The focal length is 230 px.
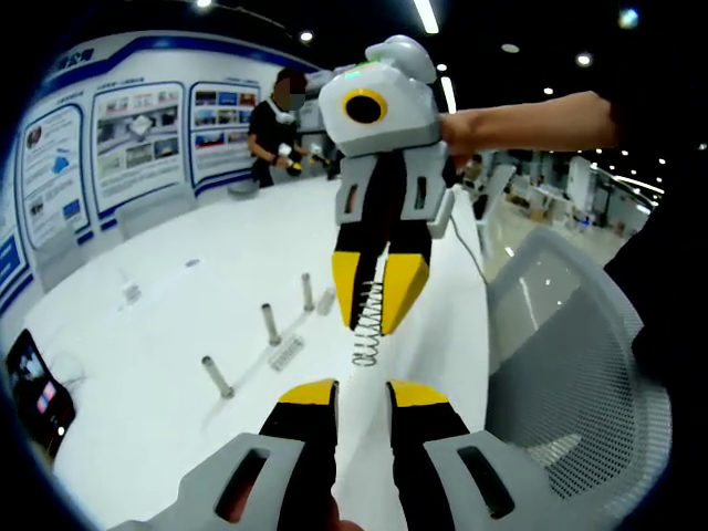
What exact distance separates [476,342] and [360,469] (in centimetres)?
21.7

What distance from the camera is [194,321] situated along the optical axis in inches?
11.33

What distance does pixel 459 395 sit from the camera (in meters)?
0.210

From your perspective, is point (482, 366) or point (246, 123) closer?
point (482, 366)

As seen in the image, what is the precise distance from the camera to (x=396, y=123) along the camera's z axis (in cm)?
12.5

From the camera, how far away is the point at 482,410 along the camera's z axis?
0.188m

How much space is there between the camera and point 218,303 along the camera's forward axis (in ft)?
1.085

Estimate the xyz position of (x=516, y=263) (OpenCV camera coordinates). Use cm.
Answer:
(28.3, -1.3, 35.1)

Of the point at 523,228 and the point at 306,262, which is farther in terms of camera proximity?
the point at 523,228

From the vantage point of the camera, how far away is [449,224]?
2.383 feet

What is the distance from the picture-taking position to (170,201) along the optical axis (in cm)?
79.4

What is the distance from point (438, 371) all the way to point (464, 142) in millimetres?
245

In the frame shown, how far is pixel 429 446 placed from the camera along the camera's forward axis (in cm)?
5.1

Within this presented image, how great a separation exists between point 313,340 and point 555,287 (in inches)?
13.82

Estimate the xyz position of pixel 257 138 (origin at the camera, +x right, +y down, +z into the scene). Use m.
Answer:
(-0.662, -0.873, 1.268)

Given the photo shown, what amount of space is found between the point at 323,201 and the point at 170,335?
800 mm

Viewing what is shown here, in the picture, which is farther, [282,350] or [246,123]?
[246,123]

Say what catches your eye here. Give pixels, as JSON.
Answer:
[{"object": "spring", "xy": [368, 330]}, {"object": "grey mesh chair", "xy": [574, 344]}]
